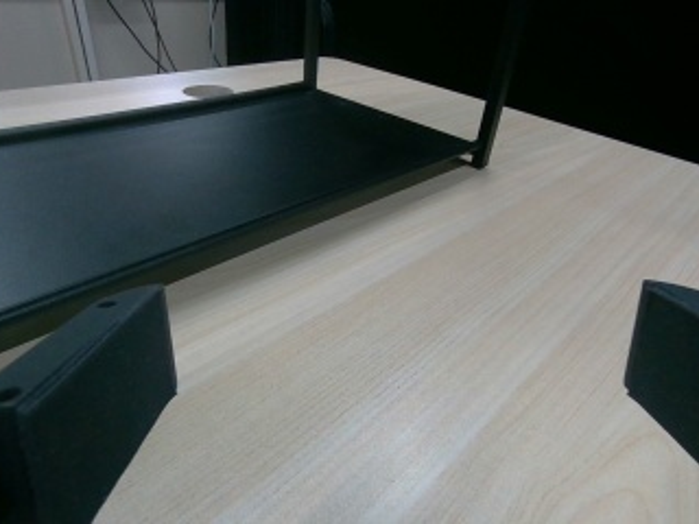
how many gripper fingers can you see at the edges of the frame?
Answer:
two
Depth to the black metal shelf at (116, 206), please. Use centimetres.
Answer:
24.3 centimeters
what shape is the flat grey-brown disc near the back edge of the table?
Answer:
round
depth from camera for the surface at (370, 184)
Use centimetres.
Answer:
27.7 centimeters
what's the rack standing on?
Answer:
It's standing on a light wood-grain tabletop.
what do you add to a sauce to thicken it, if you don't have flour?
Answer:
cornstarch mixed with cold water
